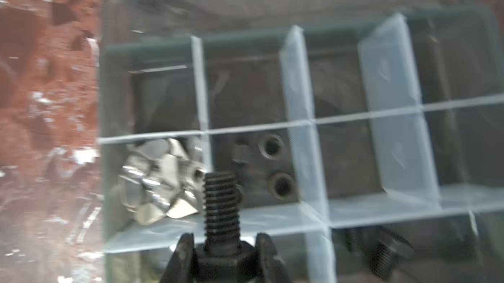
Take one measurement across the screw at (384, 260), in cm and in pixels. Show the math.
Physical span ≈ 3.6 cm
Opposite edges: (377, 276), (398, 235)
Span in pixels = √((398 − 377)² + (276 − 235)²) = 46 px
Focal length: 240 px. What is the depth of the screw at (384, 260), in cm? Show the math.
Distance from the camera = focal length × physical span ÷ span in pixels = 240 × 3.6 ÷ 46 = 18.8 cm
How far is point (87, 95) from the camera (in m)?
0.224
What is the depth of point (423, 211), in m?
0.154
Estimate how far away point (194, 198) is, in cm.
18.9
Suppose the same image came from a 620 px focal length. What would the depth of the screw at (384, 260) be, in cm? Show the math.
Distance from the camera = focal length × physical span ÷ span in pixels = 620 × 3.6 ÷ 46 = 48.5 cm
